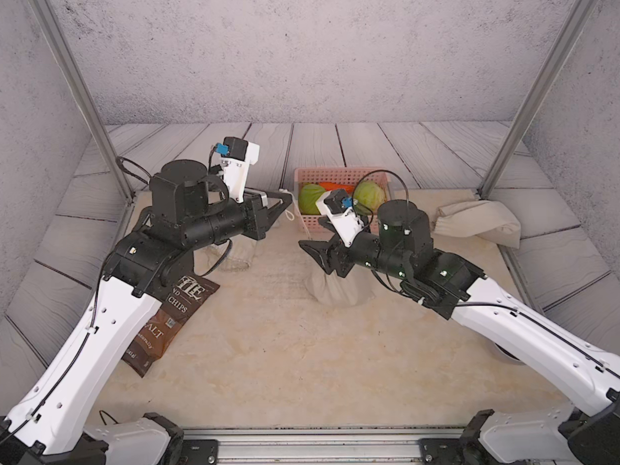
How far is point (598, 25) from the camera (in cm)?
81.7
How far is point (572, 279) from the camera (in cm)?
89.6
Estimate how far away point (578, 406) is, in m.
0.43
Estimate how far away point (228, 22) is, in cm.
87.9
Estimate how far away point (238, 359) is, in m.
0.89
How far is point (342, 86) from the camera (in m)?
1.00
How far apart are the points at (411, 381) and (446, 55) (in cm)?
78.7
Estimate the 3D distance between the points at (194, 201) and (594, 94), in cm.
90.3
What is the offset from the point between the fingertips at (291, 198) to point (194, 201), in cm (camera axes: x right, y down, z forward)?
-12.1, 1.1, -15.1
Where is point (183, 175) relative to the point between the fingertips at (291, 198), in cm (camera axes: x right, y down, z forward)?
-13.3, -1.9, -15.9
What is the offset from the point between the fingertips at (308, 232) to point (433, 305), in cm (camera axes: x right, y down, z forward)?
15.9, 9.4, -18.9
